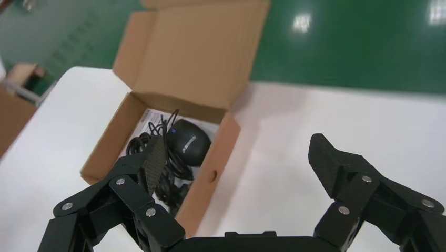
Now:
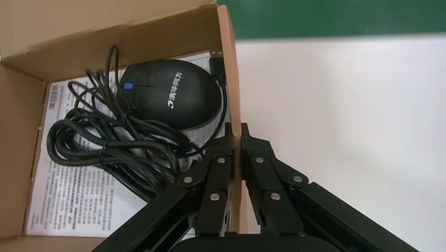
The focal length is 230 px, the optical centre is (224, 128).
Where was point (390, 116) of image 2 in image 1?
[386, 151]
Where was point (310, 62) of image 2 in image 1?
[324, 98]
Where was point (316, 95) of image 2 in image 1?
[326, 126]
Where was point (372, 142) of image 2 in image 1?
hidden
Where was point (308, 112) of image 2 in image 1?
hidden
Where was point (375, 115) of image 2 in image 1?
[373, 149]
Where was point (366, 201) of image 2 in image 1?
hidden
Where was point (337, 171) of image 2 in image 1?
hidden
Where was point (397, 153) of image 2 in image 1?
hidden
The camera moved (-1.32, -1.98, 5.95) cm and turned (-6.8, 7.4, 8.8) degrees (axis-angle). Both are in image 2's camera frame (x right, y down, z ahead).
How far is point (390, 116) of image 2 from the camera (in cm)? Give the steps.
In image 1: (386, 151)
Lens distortion: small
Without the rotation = (386, 151) rotated by (6.8, -7.4, -8.8) degrees = (345, 102)
Disparity in x = 345 − 390 = -45 px
Pixels from centre = 345 − 224 = 121 px
Depth = (focal length × move right − pixels from centre × move ahead) ÷ disparity = (230 × (-1.32) − 121 × 5.95) ÷ (-45) = (-303.6 − 719.95) ÷ (-45) = -1023.55 ÷ (-45) = 22.7 cm
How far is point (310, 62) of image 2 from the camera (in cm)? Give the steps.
In image 1: (324, 98)
Lens distortion: small
Without the rotation = (324, 98) rotated by (6.8, -7.4, -8.8) degrees = (285, 59)
Disparity in x = 285 − 310 = -25 px
Pixels from centre = 285 − 224 = 61 px
Depth = (focal length × move right − pixels from centre × move ahead) ÷ disparity = (230 × (-1.32) − 61 × 5.95) ÷ (-25) = (-303.6 − 362.95) ÷ (-25) = -666.55 ÷ (-25) = 26.7 cm
